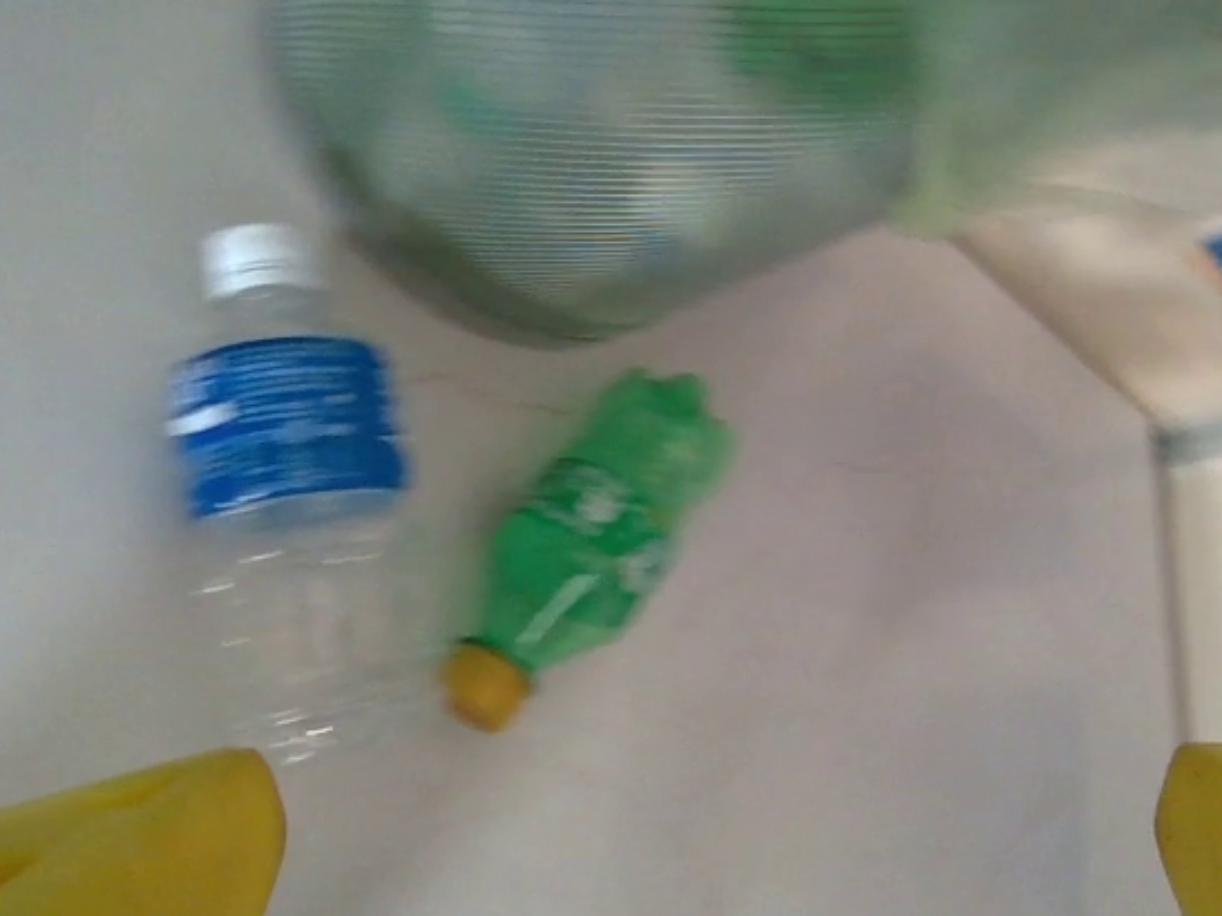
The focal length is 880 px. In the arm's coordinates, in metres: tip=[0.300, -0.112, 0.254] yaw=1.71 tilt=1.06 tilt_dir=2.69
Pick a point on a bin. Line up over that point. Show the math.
Bin: pixel (590, 132)
Going straight down, the gripper lands at: (149, 802)
Error right in the picture ≈ 0.045 m
Error up in the picture ≈ 0.175 m
Picture right, in the arm's axes = (cos(yaw), sin(yaw)) = (cos(1.71), sin(1.71)) = (-0.139, 0.990)
Picture up, in the arm's axes = (-sin(yaw), cos(yaw)) = (-0.990, -0.139)
Move = error right × picture right + error up × picture up = 0.045 × (-0.139, 0.990) + 0.175 × (-0.990, -0.139) = (-0.180, 0.020) m
Target = tip + move = (0.300, -0.112) + (-0.180, 0.020) = (0.120, -0.092) m
Length of the move = √((-0.180)² + 0.020²) = 0.181 m
Lined up before moving (within 0.02 m)? 0.181 ≥ 0.02, so no
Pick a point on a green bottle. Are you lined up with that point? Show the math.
Green bottle: pixel (590, 539)
Going straight down, the gripper lands at: (149, 802)
Error right in the picture ≈ 0.106 m
Error up in the picture ≈ 0.085 m
Picture right, in the arm's axes = (cos(yaw), sin(yaw)) = (cos(1.71), sin(1.71)) = (-0.139, 0.990)
Picture up, in the arm's axes = (-sin(yaw), cos(yaw)) = (-0.990, -0.139)
Move = error right × picture right + error up × picture up = 0.106 × (-0.139, 0.990) + 0.085 × (-0.990, -0.139) = (-0.099, 0.093) m
Target = tip + move = (0.300, -0.112) + (-0.099, 0.093) = (0.201, -0.019) m
Length of the move = √((-0.099)² + 0.093²) = 0.136 m
Lined up (within 0.02 m)? 0.136 ≥ 0.02, so no
